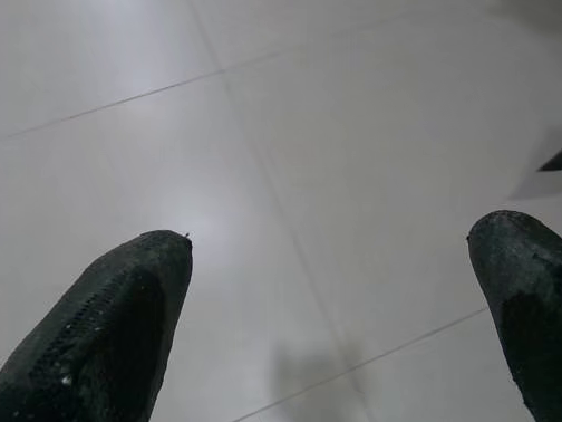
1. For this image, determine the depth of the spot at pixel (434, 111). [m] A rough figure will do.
0.80m.
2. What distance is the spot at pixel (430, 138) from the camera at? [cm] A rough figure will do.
79cm.
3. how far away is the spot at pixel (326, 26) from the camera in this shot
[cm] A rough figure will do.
85cm.
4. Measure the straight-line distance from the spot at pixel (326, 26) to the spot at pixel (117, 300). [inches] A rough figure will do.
34in.
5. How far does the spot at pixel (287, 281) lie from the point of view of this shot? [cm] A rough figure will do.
70cm.
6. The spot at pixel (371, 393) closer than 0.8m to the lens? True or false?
True.
